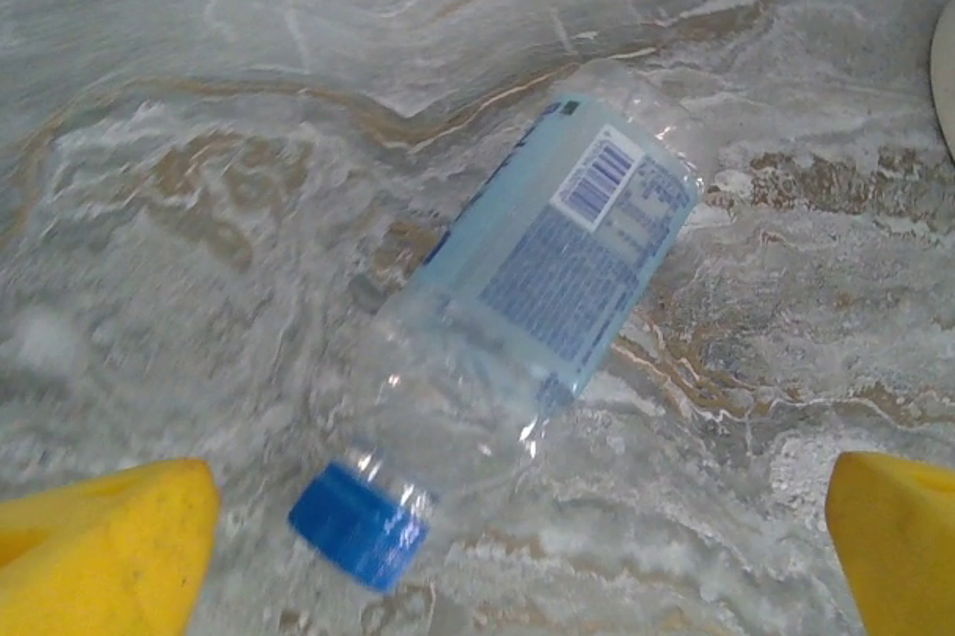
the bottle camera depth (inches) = 6
